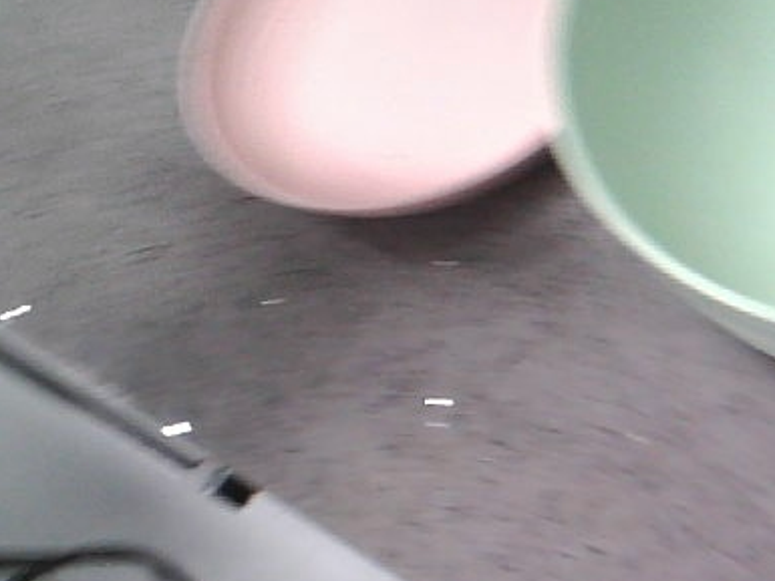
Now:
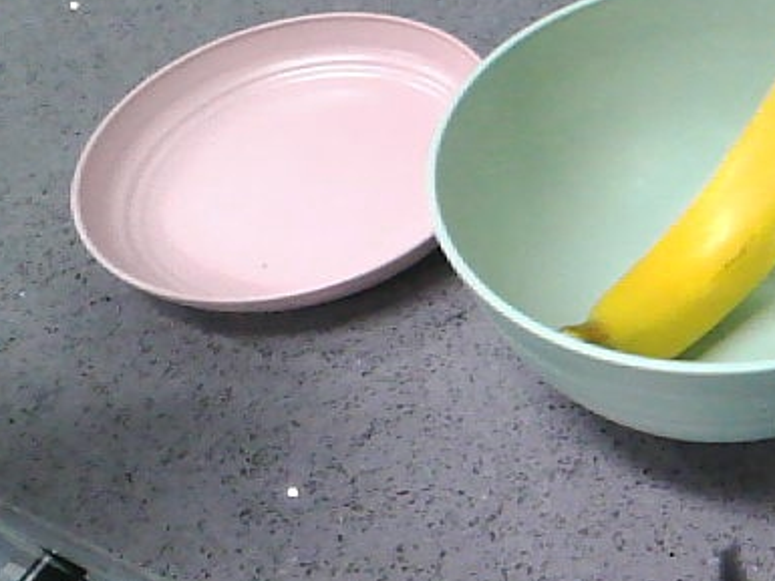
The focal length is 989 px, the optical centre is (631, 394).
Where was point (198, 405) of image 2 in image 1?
[340, 320]
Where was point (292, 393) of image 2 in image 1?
[433, 307]
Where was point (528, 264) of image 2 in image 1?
[686, 161]
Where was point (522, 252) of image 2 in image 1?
[678, 146]
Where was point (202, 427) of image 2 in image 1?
[346, 347]
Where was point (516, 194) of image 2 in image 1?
[670, 71]
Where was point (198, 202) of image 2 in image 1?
[331, 76]
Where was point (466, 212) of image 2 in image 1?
[605, 112]
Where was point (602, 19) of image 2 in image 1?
out of view
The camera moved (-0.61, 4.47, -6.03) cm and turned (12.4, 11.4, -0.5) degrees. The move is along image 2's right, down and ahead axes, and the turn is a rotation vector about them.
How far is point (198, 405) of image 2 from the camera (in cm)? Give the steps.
Match in image 1: (340, 320)
Lens distortion: small
With the camera's turn undone = (340, 320) rotated by (-12.4, -11.4, 0.5) degrees = (106, 535)
Parallax in y = 535 - 405 = 130 px
Pixels from centre = 535 - 394 = 141 px
Depth = (focal length * move down - pixels from centre * move ahead) / parallax = (989 * 4.47 - 141 * (-6.03)) / 130 = (4420.83 - (-850.23)) / 130 = 5271.06 / 130 = 40.5 cm
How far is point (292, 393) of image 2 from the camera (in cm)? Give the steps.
Match in image 1: (433, 307)
Lens distortion: small
With the camera's turn undone = (433, 307) rotated by (-12.4, -11.4, 0.5) degrees = (215, 521)
Parallax in y = 521 - 393 = 128 px
Pixels from centre = 521 - 394 = 127 px
Depth = (focal length * move down - pixels from centre * move ahead) / parallax = (989 * 4.47 - 127 * (-6.03)) / 128 = (4420.83 - (-765.81)) / 128 = 5186.64 / 128 = 40.5 cm
